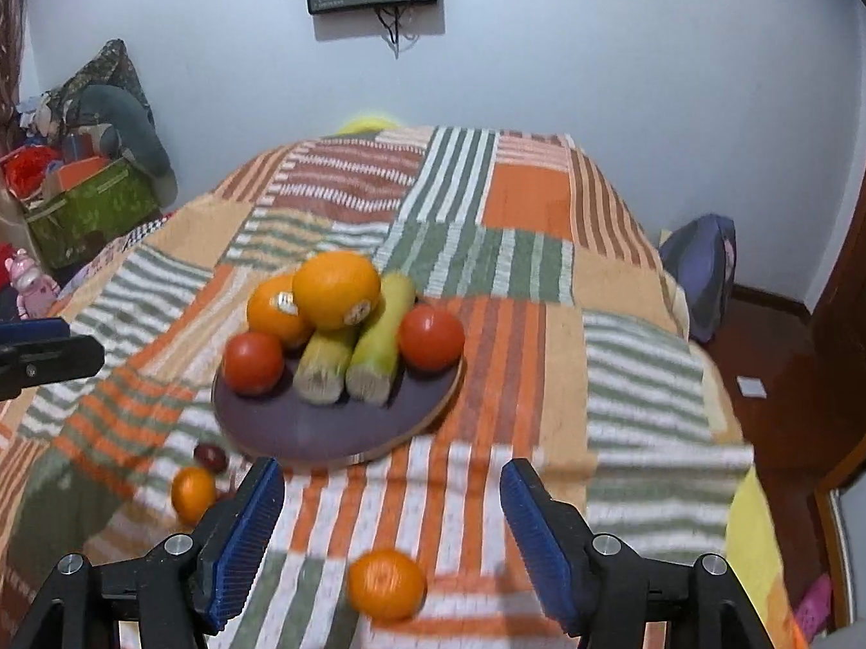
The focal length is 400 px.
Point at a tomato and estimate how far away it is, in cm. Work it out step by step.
Position in the image: (431, 338)
Edge pixels: (398, 329), (462, 349)
Size in pixels = sqrt((462 - 398)**2 + (349 - 329)**2) = 67 px
Actual size ~ 4.6 cm
Depth = focal length * actual size / size in pixels = 400 * 4.6 / 67 = 27.5 cm
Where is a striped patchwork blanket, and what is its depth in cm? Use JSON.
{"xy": [588, 379], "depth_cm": 27.4}
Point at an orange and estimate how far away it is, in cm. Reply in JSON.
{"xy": [385, 579], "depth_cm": 16.3}
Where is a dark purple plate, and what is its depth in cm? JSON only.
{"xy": [295, 431], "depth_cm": 27.0}
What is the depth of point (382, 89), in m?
1.06
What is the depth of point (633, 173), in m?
1.07
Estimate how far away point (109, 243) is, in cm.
92.6
